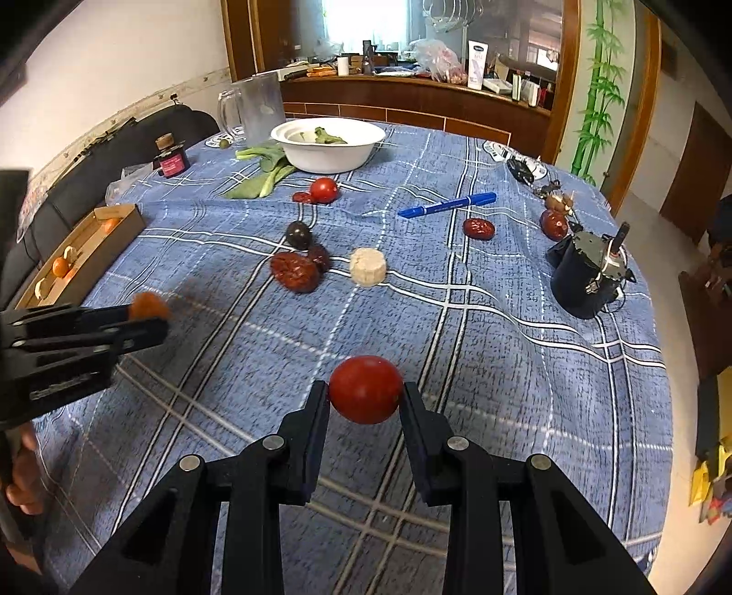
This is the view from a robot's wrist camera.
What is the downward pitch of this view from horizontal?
50 deg.
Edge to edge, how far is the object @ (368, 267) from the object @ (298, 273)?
24 millimeters.
